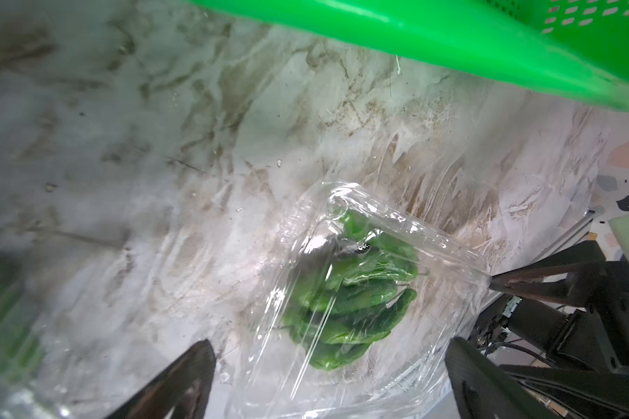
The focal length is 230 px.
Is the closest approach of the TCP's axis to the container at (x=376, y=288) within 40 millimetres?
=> no
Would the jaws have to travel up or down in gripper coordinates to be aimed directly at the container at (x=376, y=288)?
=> down
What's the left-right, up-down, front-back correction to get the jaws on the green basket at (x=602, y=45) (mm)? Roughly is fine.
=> right by 205, up by 116 and forward by 152
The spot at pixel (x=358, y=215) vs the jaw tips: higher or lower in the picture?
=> higher
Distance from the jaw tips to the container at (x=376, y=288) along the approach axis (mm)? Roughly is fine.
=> 91
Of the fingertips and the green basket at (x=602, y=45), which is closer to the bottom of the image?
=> the fingertips
